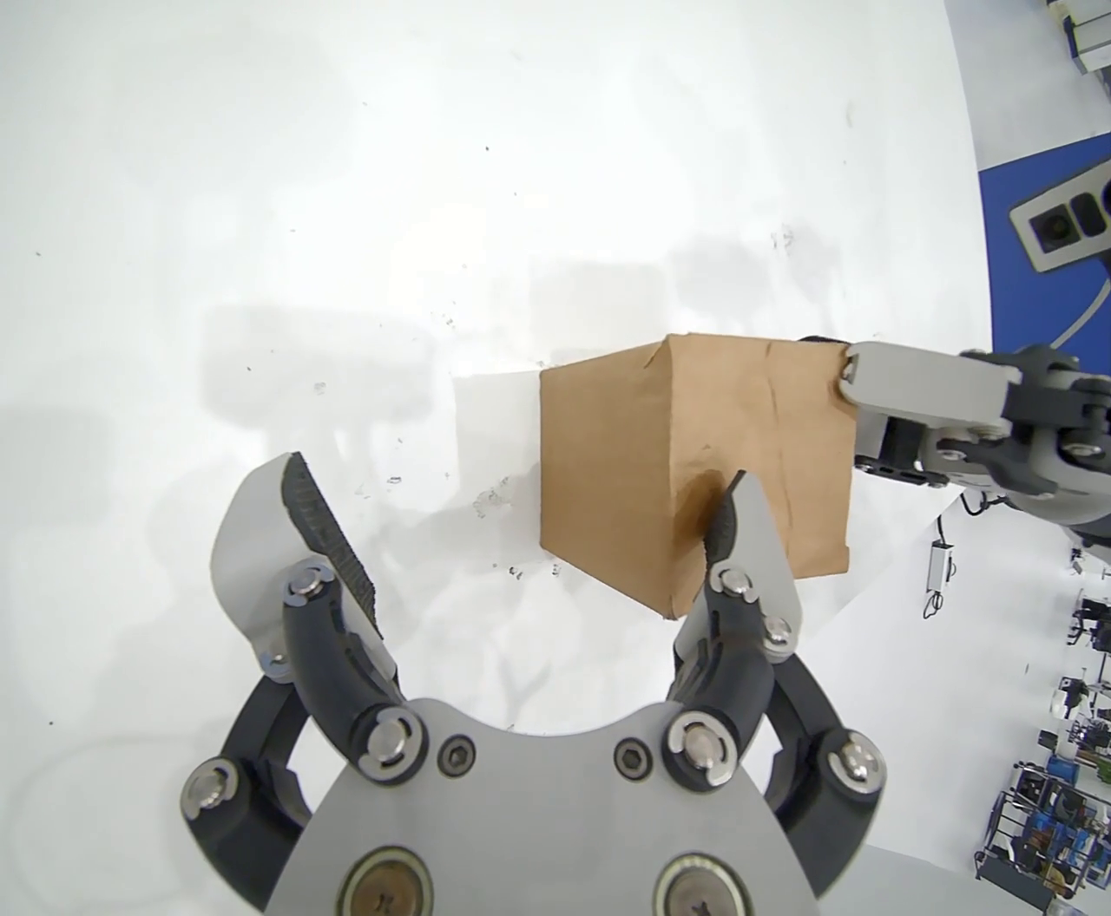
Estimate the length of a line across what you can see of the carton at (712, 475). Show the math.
Actual span ~ 11.4 cm
Edge pixels: (540, 477), (850, 475)
Apparent span = sqrt((850 - 540)**2 + (477 - 475)**2) = 310 px
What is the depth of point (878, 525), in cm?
34.4
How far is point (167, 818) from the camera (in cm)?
12.0
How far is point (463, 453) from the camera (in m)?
0.166
